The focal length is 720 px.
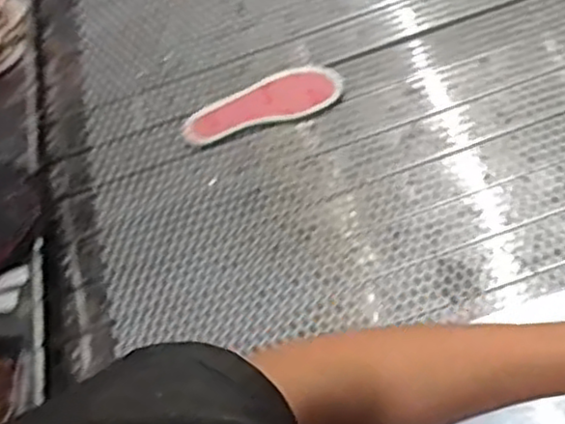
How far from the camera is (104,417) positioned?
314mm

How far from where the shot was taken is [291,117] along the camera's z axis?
3.277 feet

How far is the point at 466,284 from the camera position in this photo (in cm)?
83.4

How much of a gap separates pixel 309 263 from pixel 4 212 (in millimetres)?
402

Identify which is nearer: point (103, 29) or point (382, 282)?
point (382, 282)

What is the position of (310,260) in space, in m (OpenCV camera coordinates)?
(0.038, 0.060, 0.913)

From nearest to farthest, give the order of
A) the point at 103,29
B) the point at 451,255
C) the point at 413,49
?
the point at 451,255
the point at 413,49
the point at 103,29

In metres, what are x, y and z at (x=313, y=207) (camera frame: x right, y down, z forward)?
(0.042, -0.006, 0.942)

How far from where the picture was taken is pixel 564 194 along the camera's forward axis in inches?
32.86

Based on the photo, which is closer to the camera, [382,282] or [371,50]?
[382,282]

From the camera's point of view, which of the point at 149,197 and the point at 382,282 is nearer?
the point at 382,282

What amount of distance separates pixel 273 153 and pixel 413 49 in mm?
246

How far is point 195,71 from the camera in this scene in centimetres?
108.7

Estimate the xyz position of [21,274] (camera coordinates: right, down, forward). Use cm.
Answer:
(-30.7, 7.7, 97.9)

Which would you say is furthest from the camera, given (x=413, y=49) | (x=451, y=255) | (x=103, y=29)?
(x=103, y=29)

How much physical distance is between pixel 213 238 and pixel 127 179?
0.167 meters

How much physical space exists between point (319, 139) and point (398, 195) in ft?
0.465

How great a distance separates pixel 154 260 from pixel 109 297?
7.4cm

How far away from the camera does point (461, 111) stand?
0.936m

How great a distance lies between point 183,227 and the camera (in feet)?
3.246

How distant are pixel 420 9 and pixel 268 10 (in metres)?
0.229

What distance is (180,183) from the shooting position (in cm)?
101.9

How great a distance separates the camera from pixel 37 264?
0.980 m
